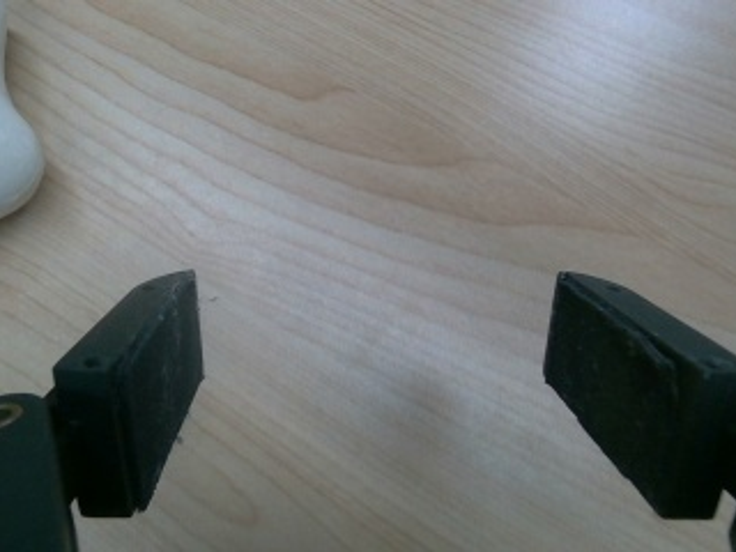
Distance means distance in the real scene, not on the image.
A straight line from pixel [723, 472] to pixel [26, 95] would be 208 millimeters long.
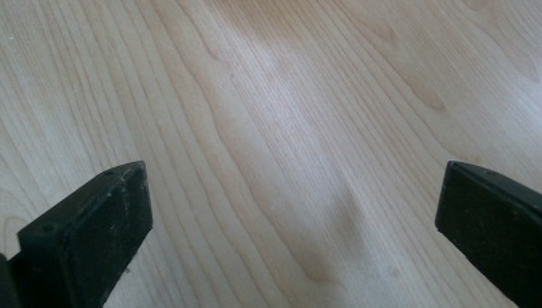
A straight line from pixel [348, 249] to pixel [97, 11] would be 190 millimeters long.
